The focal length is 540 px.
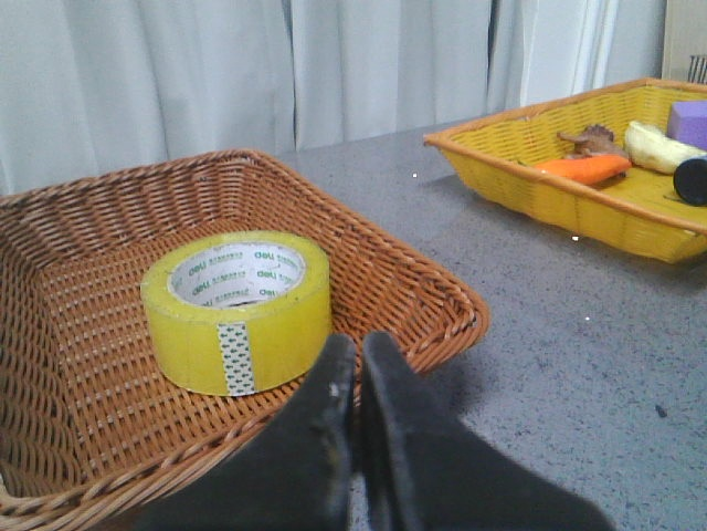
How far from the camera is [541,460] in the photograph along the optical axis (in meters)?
0.281

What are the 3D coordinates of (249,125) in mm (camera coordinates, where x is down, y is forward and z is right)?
(-146, 675, -130)

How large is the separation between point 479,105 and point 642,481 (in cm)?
70.9

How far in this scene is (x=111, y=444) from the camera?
0.920 feet

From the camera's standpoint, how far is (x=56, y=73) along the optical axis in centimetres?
56.1

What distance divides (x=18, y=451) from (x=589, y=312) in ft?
1.151

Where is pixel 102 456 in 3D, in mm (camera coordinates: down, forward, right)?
(105, 273, -125)

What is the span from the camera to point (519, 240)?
48.9 centimetres

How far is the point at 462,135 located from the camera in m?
0.576

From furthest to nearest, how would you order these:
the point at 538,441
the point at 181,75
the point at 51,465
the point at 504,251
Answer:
the point at 181,75 → the point at 504,251 → the point at 538,441 → the point at 51,465

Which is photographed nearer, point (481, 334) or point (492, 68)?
point (481, 334)

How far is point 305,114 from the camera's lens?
2.341 feet

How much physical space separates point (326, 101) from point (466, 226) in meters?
0.304

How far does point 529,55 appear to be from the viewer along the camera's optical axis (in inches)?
35.11

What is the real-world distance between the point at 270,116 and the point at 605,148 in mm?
396

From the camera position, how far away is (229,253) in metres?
0.359

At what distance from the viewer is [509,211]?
0.545 m

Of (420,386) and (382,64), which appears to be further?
(382,64)

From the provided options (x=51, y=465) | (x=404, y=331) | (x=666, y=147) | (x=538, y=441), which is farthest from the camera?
(x=666, y=147)

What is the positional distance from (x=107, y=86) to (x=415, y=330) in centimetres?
46.4

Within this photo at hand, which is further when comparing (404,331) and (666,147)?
(666,147)

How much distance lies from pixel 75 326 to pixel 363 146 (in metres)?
0.468

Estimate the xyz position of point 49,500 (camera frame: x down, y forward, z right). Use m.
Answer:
(0.088, 0.188, -0.104)
